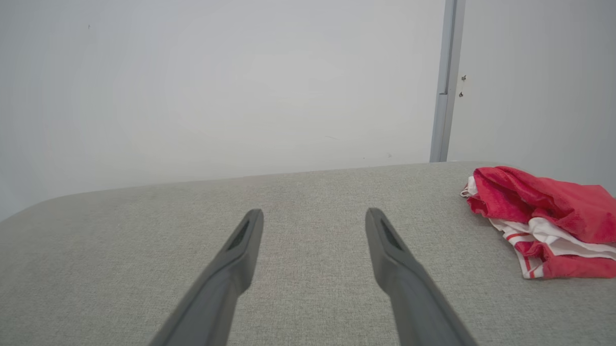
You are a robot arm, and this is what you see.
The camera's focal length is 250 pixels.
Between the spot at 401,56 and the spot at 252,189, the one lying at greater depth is the spot at 401,56.
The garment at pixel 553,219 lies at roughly 23.3 cm from the camera.
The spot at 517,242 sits 24.9 cm from the camera.
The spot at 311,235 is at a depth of 30.7 cm.
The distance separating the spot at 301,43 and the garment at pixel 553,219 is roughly 50.9 cm.
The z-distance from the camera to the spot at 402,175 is 42.8 cm.
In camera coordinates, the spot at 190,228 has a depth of 34.9 cm.
